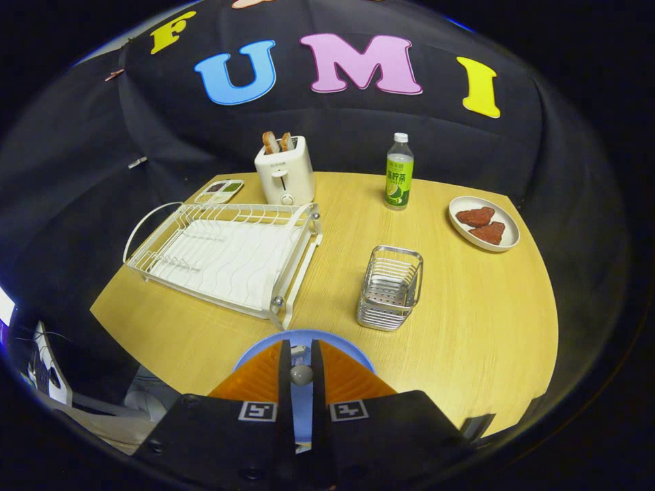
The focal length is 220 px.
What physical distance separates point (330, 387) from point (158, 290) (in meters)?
0.474

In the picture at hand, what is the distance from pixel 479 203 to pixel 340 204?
1.261 feet

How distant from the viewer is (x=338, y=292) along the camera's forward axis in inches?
14.12

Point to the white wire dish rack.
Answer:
(230, 252)

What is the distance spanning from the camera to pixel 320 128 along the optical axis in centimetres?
64.3

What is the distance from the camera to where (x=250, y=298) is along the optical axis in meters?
0.348

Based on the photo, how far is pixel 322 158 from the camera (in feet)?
2.399

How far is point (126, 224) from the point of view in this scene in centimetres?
69.9

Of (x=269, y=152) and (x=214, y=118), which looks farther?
(x=214, y=118)

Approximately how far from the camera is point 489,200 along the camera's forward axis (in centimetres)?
53.7

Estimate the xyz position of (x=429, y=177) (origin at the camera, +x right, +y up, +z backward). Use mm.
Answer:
(371, 279, -713)

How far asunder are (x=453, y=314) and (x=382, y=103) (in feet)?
2.188

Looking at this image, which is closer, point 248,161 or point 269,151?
point 269,151

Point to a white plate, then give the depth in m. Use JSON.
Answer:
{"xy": [484, 223], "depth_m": 0.439}

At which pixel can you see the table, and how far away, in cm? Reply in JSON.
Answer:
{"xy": [475, 320], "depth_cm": 28.1}

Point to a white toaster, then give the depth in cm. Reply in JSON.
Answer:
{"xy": [285, 170], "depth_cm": 46.2}

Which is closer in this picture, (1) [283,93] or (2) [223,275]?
(2) [223,275]

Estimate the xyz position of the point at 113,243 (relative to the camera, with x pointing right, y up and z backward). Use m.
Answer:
(-0.932, 0.023, -0.645)

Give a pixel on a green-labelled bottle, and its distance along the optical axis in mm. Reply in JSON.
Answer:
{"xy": [399, 171], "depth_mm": 445}

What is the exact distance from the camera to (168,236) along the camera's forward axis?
0.514 m

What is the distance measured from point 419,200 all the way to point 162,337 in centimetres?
68.3

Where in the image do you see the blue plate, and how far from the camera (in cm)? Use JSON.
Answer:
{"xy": [304, 335], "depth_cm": 27.0}

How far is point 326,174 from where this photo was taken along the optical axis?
69.6 cm
